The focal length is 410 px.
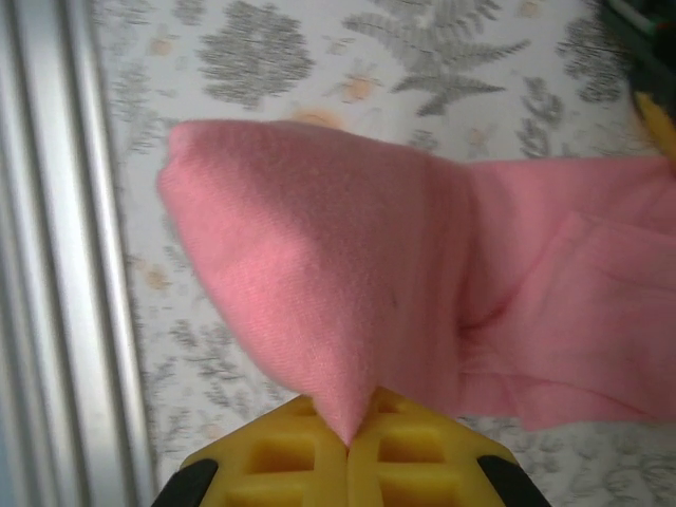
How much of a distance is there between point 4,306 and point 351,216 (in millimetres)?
266

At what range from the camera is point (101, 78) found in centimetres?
23.2

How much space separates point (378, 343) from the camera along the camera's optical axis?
7.9 cm

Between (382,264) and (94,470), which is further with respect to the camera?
(94,470)

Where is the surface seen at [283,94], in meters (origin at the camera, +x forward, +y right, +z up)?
(0.228, -0.032, 0.088)

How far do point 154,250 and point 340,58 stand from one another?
151 mm

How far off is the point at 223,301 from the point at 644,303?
23.4 cm

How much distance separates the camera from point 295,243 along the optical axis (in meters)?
0.069

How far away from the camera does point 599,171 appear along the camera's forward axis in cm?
21.7

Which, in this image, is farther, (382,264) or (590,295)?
(590,295)

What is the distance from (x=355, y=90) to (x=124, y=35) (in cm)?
13.4

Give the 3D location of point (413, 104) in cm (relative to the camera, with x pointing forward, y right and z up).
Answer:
(22.6, 4.0, 8.2)

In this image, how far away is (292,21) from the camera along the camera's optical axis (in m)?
0.225

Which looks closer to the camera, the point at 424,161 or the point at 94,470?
the point at 424,161

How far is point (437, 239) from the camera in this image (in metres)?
0.201

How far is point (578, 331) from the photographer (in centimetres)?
21.8

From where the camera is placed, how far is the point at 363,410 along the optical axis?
0.074 m
